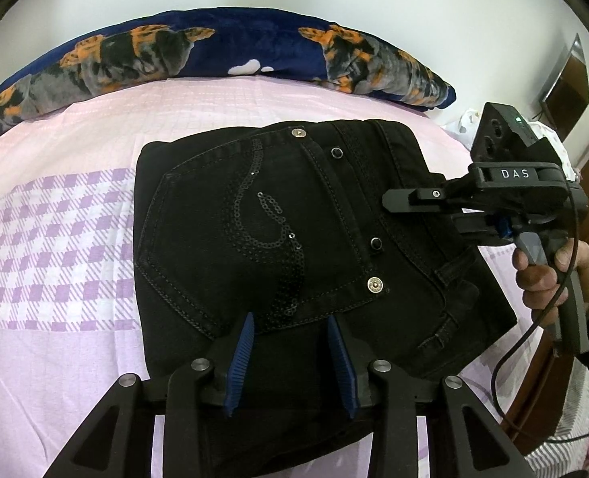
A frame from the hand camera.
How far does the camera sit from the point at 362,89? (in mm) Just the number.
399

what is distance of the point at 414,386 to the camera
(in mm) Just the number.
65

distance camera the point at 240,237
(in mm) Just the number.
133

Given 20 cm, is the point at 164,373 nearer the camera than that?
yes

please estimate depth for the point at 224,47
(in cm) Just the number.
26.2

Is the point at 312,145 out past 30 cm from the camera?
no

